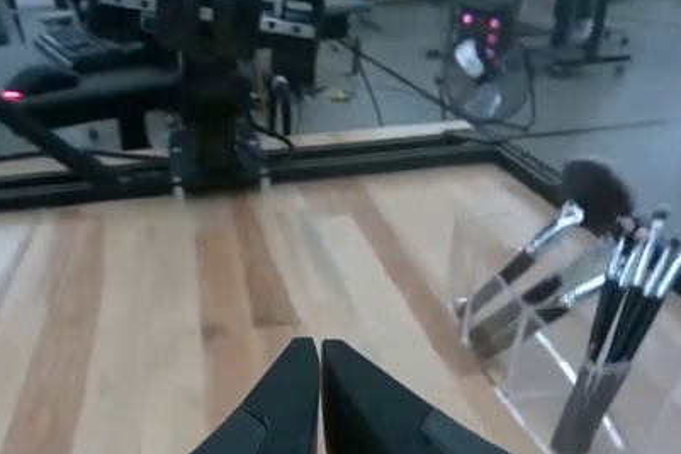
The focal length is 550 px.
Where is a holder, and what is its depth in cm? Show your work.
Location: (525, 347)
Opposite edges: (457, 221), (651, 443)
Apparent size = √((651 − 457)² + (443 − 221)²) = 295 px
True size ≈ 19.4 cm
Depth = focal length × true size / apparent size = 550 × 19.4 / 295 = 36.2 cm
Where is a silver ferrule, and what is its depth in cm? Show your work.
Location: (571, 216)
Opposite edges: (532, 254), (580, 206)
Apparent size = √((580 − 532)² + (254 − 206)²) = 68 px
True size ≈ 4.5 cm
Depth = focal length × true size / apparent size = 550 × 4.5 / 68 = 36.4 cm
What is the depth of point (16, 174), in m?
0.71
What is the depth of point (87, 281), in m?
0.52
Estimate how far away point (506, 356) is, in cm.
36.5
